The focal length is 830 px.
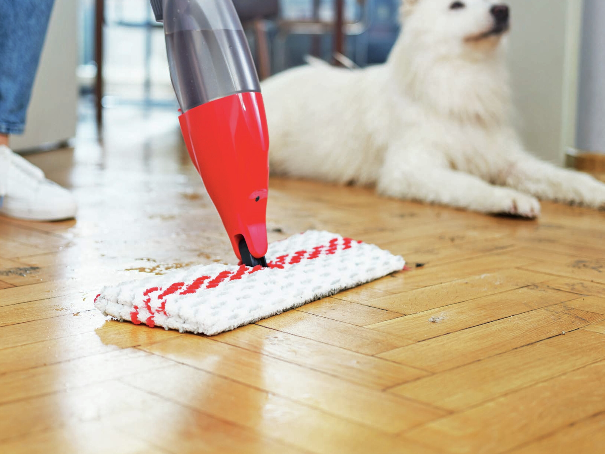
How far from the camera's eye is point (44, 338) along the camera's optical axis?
0.77m

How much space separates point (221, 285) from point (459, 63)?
125 cm

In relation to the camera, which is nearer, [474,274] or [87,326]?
[87,326]

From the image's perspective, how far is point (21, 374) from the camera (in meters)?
0.67

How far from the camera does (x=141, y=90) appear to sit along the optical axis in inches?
233

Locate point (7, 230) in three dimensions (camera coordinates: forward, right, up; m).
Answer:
(1.29, -0.47, -0.01)

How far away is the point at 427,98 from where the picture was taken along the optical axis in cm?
195

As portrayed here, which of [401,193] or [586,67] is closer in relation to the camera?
[401,193]

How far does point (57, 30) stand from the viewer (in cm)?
246

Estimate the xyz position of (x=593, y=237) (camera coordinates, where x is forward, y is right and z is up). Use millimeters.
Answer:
(1404, 477, -15)

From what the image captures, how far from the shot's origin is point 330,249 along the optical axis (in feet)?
3.47

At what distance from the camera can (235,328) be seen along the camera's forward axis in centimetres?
81

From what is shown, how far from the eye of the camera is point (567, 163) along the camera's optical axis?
7.82 ft

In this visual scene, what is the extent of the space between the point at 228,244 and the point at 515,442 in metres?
0.70

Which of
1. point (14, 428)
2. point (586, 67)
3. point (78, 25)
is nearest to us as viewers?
point (14, 428)

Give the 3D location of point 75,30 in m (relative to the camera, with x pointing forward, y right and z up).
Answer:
(2.55, -0.72, 0.62)

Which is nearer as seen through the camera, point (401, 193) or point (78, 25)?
point (401, 193)

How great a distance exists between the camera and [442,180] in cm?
177

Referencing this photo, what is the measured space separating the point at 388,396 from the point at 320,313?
0.77 feet

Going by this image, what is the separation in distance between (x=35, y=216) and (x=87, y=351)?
705 mm

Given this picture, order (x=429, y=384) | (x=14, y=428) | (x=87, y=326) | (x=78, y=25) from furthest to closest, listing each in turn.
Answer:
1. (x=78, y=25)
2. (x=87, y=326)
3. (x=429, y=384)
4. (x=14, y=428)

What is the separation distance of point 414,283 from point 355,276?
0.08 m

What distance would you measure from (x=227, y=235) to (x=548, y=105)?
146 centimetres
